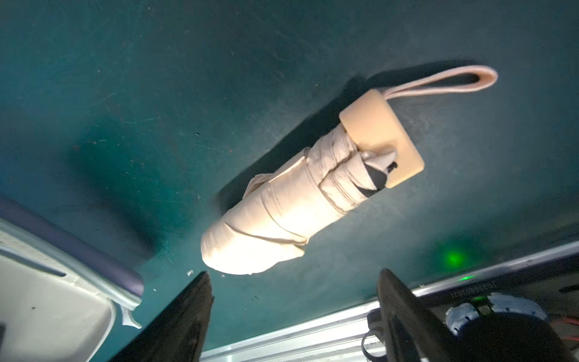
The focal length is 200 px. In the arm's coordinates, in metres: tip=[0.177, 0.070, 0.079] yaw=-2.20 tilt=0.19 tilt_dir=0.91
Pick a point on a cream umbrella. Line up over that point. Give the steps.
Cream umbrella: pixel (291, 213)
Spot straight below the gripper: (301, 230)
Error right in the picture ≈ -0.007 m
Error up in the picture ≈ 0.012 m
Picture right, in the arm's axes = (cos(yaw), sin(yaw)) = (cos(-2.20), sin(-2.20)) = (-0.589, -0.808)
Picture up, in the arm's axes = (-sin(yaw), cos(yaw)) = (0.808, -0.589)
Move = error right * picture right + error up * picture up = -0.007 * (-0.589, -0.808) + 0.012 * (0.808, -0.589) = (0.014, -0.001) m
Target = tip + move = (0.177, 0.070) + (0.014, -0.001) = (0.191, 0.069) m
Distance to move = sqrt(0.014^2 + (-0.001)^2) = 0.014 m
Lined up before the move (within 0.02 m)? 0.014 < 0.02, so yes
